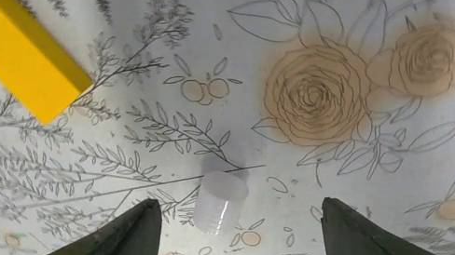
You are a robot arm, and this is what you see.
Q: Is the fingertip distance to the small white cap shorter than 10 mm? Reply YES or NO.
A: NO
